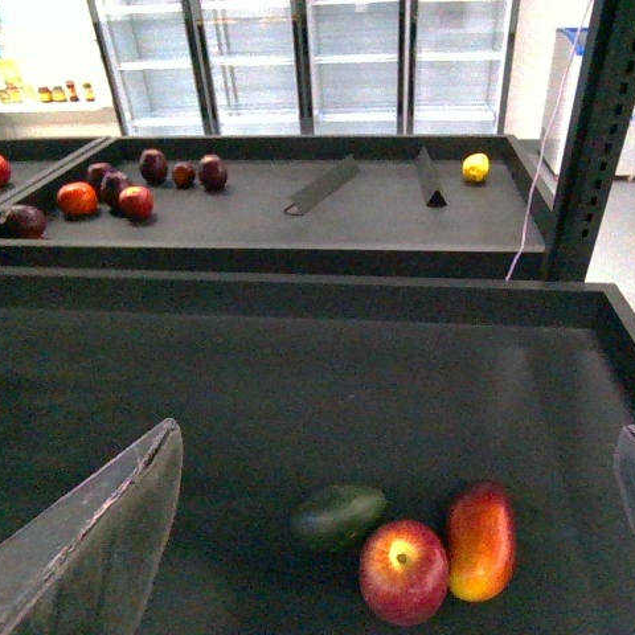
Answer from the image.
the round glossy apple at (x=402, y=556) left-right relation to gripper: Right
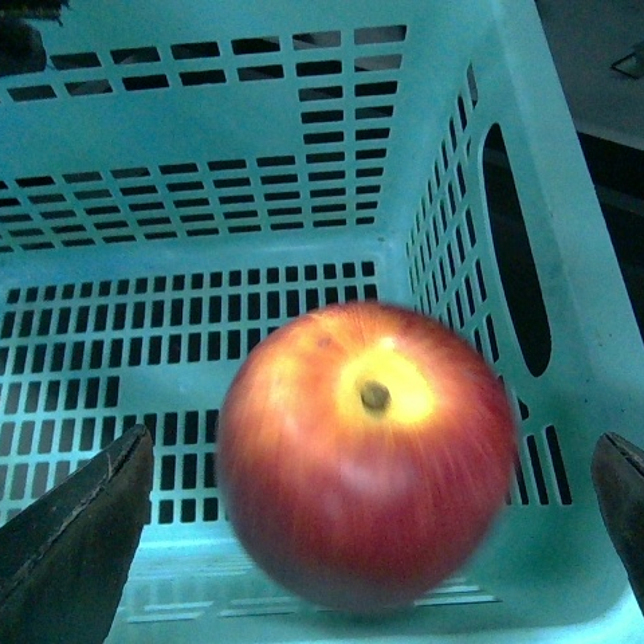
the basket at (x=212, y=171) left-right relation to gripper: Left
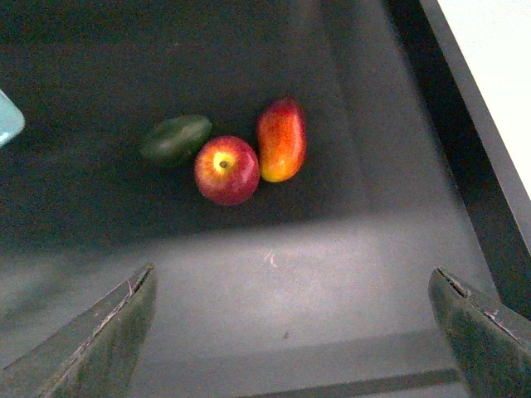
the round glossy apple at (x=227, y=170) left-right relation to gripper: Left
